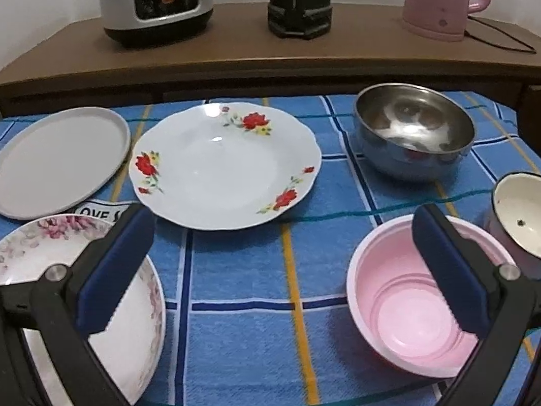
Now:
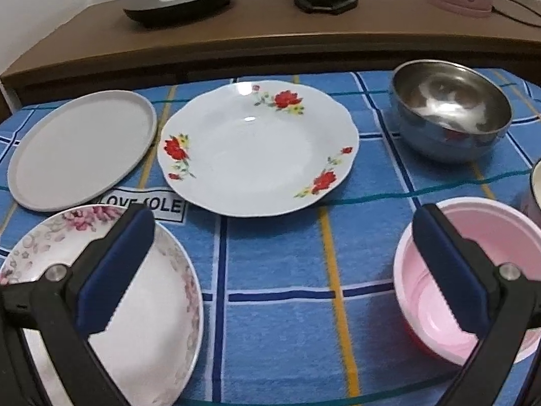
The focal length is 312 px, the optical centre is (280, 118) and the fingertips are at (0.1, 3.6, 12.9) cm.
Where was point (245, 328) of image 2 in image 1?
[207, 335]
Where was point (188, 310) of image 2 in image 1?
[152, 316]
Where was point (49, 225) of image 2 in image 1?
[24, 231]
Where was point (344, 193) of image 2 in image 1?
[306, 210]
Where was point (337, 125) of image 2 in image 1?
[302, 146]
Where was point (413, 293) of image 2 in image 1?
[372, 307]
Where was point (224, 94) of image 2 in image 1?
[195, 114]
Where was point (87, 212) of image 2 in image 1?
[61, 221]
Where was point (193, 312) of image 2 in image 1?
[156, 318]
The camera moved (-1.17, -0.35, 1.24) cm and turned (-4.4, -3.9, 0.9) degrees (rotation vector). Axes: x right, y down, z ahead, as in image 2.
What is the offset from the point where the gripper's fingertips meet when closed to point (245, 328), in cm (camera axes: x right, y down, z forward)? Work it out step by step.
In image 1: (207, 335)
Lens distortion: too large to triangulate
Estimated depth ~ 16.6 cm
Right of the camera ~ -2.3 cm
Down from the camera ~ 13.4 cm
Offset = (right, down, depth) - fingertips = (-2.3, 13.4, 16.6) - (0.1, 3.6, 12.9) = (-2.4, 9.8, 3.7) cm
If I closed now, would that point be between the fingertips? no
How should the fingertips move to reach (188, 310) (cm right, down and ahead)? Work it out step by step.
In image 1: (152, 316)
Lens distortion: too large to triangulate
Estimated depth ~ 16.1 cm
Right of the camera ~ -5.7 cm
Down from the camera ~ 11.9 cm
Offset = (right, down, depth) - fingertips = (-5.7, 11.9, 16.1) - (0.1, 3.6, 12.9) = (-5.8, 8.3, 3.2) cm
If I closed now, would that point be between the fingertips? no
